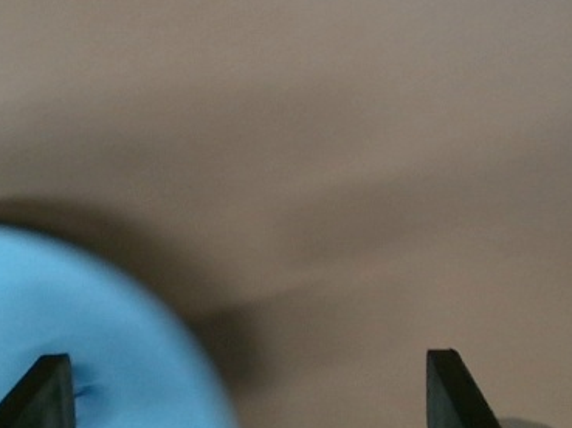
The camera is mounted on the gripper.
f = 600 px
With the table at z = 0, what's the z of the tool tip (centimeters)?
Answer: 6.7 centimeters
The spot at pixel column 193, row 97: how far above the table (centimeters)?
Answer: 0.0 centimeters
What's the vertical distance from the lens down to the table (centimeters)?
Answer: 21.9 centimeters
